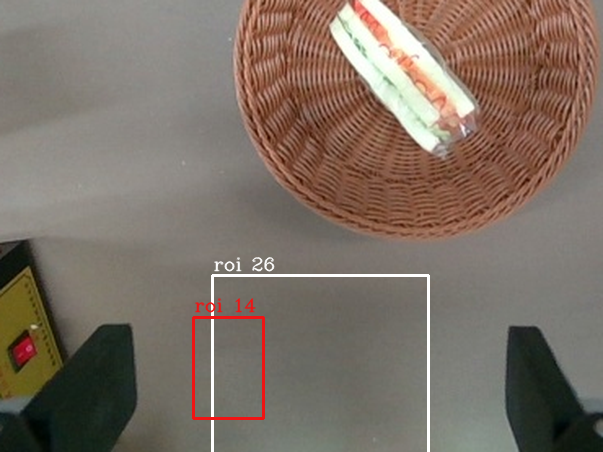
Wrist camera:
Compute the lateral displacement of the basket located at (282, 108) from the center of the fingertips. 2.5 inches left
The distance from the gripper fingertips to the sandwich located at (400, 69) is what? ~12.9 inches
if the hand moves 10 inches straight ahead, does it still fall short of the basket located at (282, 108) yes
